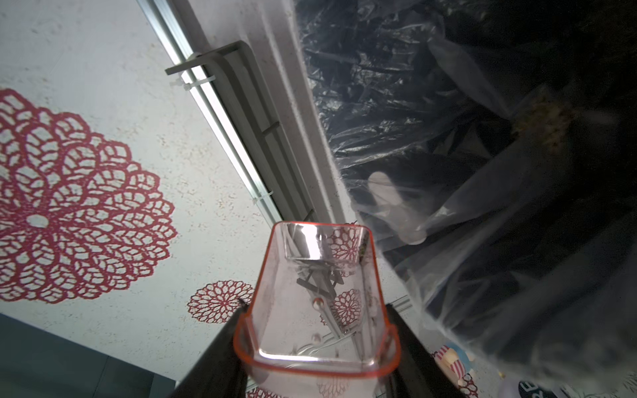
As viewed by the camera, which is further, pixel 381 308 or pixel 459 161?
pixel 459 161

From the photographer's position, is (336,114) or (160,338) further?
(160,338)

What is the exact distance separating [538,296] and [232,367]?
121mm

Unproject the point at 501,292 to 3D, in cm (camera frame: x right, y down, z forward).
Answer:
(9.7, 4.7, 11.6)

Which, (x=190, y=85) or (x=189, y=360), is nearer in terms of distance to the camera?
(x=190, y=85)

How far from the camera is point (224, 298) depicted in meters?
0.578

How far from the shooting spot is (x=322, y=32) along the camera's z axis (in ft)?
0.580

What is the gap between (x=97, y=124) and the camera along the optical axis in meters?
0.314

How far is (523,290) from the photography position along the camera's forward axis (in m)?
0.110

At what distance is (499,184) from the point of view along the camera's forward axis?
14.0 cm

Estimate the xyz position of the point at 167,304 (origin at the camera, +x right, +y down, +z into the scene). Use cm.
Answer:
(-35.3, 24.2, 53.0)

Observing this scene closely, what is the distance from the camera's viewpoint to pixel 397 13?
0.180 metres

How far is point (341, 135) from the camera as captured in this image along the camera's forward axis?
0.759ft

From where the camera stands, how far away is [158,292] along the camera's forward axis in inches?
19.84

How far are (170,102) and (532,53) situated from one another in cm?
40.9

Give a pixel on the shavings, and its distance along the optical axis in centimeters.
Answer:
(542, 120), 12.7 centimeters

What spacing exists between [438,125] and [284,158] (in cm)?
18.2

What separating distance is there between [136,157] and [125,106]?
72 millimetres
